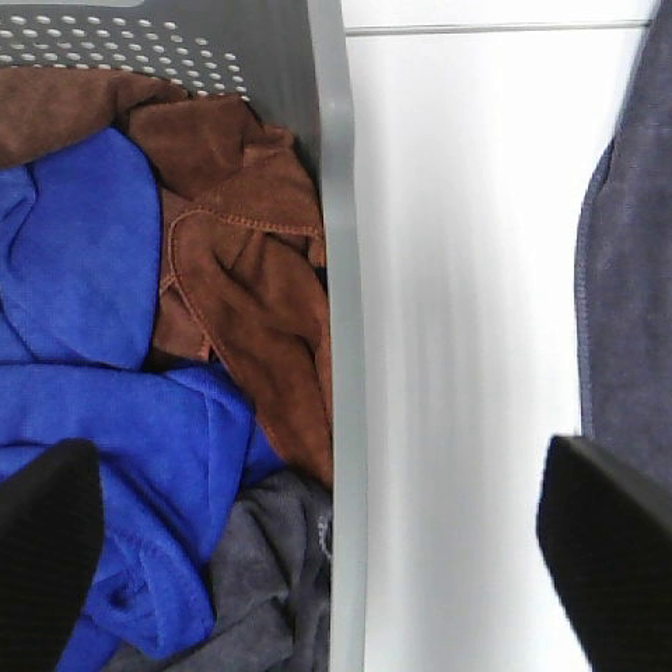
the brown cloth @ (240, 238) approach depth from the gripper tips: 199 millimeters.
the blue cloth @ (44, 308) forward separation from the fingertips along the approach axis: 178 millimeters.
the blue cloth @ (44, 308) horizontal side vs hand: Left.
